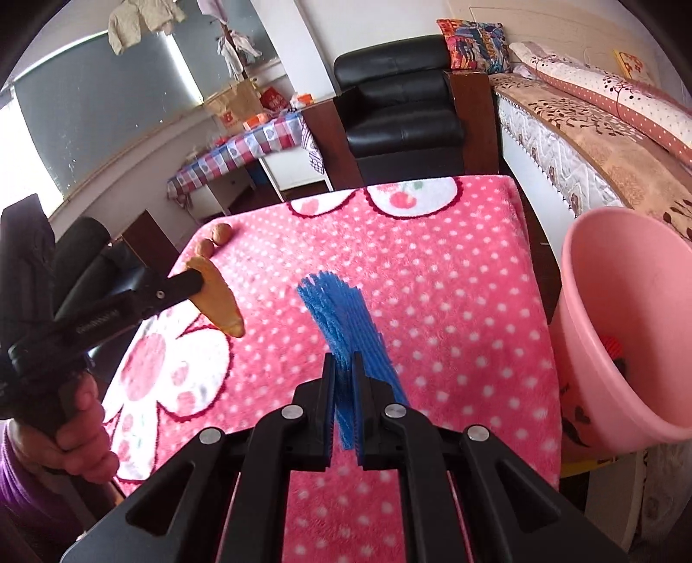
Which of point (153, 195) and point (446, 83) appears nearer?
point (446, 83)

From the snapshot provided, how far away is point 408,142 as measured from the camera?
1051 millimetres

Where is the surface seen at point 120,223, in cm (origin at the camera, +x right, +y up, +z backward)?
(-152.0, 48.2, -129.3)

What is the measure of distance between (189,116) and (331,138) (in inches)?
61.51

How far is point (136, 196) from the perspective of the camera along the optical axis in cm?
138.2

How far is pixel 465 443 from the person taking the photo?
2.46 inches

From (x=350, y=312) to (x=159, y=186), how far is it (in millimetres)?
2156

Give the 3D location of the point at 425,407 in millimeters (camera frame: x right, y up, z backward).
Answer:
(51, -71, -151)

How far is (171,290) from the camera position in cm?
14.9

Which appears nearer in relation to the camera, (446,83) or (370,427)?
(370,427)

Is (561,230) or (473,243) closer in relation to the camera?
(473,243)

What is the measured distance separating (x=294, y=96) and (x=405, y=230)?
1582mm

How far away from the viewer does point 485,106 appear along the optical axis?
81.7cm

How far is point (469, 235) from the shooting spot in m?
0.230

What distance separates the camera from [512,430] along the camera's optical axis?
11.5cm

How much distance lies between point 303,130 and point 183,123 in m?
1.380

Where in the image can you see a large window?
[100,103]

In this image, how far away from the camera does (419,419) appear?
0.074m
